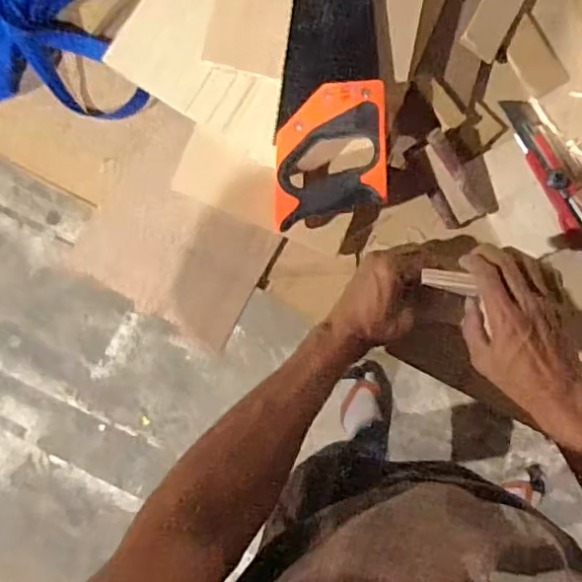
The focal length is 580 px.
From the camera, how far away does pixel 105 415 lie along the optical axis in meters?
1.478

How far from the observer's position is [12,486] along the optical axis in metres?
1.478

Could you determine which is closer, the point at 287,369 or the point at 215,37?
the point at 287,369

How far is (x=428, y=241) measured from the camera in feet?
2.046

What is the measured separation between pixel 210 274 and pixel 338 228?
152 millimetres

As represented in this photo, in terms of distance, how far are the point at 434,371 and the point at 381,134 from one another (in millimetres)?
258

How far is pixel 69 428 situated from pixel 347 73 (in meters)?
1.188

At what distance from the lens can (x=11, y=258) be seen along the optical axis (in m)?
1.513

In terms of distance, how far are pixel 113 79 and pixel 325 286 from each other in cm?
34.0

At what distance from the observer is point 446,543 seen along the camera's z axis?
34.8 centimetres

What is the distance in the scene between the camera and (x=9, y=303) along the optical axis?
1545 mm

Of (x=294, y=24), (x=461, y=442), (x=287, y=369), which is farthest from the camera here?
(x=461, y=442)

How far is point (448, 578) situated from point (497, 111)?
0.491m

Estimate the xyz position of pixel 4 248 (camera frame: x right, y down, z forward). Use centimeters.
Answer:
(-69.2, -10.4, 151.4)

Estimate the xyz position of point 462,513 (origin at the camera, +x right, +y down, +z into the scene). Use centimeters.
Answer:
(11.5, 14.9, 37.6)

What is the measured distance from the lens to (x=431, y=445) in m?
1.341

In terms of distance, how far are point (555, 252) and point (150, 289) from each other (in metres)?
0.440

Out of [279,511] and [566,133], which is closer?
[279,511]

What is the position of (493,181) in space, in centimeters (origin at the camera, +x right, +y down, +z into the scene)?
(22.2, -11.9, 61.4)

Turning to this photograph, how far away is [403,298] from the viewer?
1.785ft

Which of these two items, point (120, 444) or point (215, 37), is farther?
point (120, 444)

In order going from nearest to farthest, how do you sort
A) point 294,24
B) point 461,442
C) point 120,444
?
point 294,24
point 461,442
point 120,444

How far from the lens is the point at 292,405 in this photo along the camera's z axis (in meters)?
0.477
